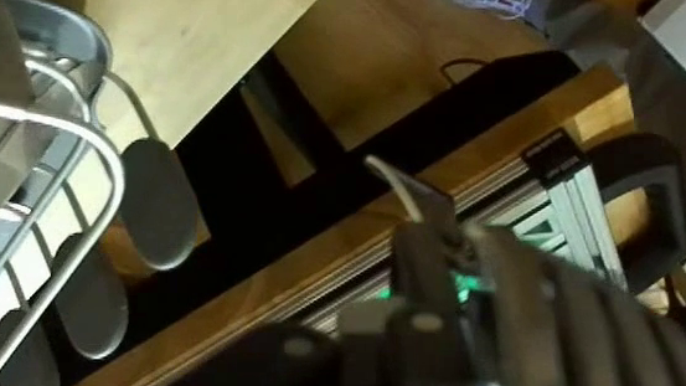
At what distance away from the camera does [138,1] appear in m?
0.435

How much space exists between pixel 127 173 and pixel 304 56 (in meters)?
1.401

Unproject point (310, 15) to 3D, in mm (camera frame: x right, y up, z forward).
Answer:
(-62, 331, 1690)

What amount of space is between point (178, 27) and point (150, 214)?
0.128 metres

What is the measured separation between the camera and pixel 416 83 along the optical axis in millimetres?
1956

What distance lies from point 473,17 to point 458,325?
1814 millimetres

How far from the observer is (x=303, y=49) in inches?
68.49

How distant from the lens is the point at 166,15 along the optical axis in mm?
449

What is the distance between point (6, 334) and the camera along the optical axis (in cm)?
42.6

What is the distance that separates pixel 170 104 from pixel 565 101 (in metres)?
0.330

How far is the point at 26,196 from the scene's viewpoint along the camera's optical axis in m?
0.430

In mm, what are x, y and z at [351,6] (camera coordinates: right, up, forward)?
(14, 352, 1720)

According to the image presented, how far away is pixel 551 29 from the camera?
1.795 meters

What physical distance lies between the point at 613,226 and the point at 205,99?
0.466 m

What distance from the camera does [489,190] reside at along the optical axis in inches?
27.18

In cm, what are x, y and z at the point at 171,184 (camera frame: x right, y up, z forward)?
(-7.1, 0.4, 37.2)

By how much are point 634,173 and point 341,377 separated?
63.8 centimetres

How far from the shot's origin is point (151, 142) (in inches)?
15.03
